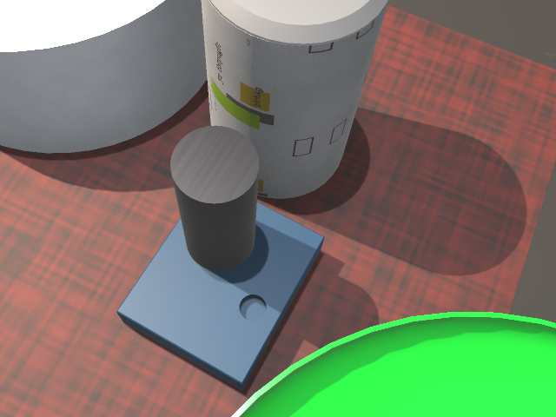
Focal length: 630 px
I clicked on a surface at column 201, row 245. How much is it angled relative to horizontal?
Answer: about 90°
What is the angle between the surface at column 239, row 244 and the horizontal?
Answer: about 90°
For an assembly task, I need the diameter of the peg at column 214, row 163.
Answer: about 3.0 cm
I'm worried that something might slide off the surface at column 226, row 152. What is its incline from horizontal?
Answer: about 0°
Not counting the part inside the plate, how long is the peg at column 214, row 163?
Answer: about 6.9 cm
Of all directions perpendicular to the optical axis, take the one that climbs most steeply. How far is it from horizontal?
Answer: about 25°
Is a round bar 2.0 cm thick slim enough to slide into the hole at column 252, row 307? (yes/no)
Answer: no
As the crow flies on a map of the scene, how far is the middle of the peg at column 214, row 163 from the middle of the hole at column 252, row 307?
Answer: about 3.4 cm
